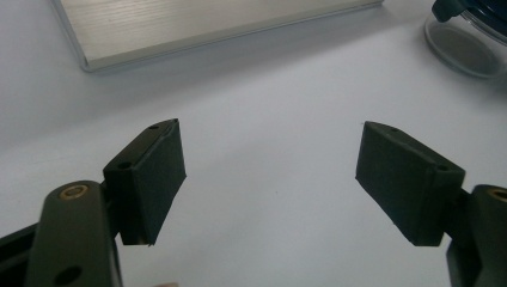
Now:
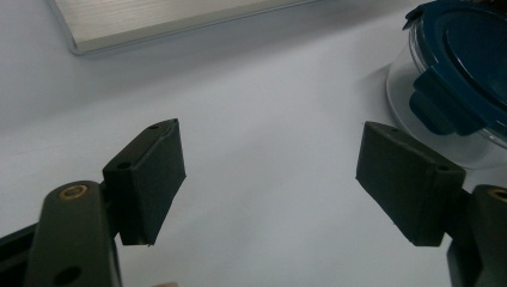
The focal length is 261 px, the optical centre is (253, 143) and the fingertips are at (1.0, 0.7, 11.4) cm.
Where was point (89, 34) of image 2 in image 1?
[99, 52]
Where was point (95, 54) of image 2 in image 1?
[105, 71]
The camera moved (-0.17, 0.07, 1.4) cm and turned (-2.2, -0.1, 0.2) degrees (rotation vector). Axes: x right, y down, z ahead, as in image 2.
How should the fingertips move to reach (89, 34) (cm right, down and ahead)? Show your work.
In image 1: (99, 52)
Lens distortion: small
Corrected for the turn = (99, 52) rotated by (2.2, 0.1, -0.2) degrees = (97, 41)
Shift in x = 97 - 89 = 8 px, too small to triangulate
Depth ≈ 19.0 cm
Right of the camera ≈ -12.2 cm
Down from the camera ≈ -8.1 cm
Offset = (right, down, depth) - fingertips = (-12.2, -8.1, 19.0) - (1.0, 0.7, 11.4) = (-13.2, -8.8, 7.6) cm
If I closed now, would that point be between the fingertips? no
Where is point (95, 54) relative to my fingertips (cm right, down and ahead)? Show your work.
In image 1: (105, 71)
Lens distortion: small
Corrected for the turn = (105, 71) rotated by (2.2, 0.1, -0.2) degrees = (104, 61)
Shift in x = 104 - 95 = 9 px, too small to triangulate
Depth ≈ 19.8 cm
Right of the camera ≈ -12.2 cm
Down from the camera ≈ -6.9 cm
Offset = (right, down, depth) - fingertips = (-12.2, -6.9, 19.8) - (1.0, 0.7, 11.4) = (-13.2, -7.6, 8.4) cm
If I closed now, would that point be between the fingertips? no
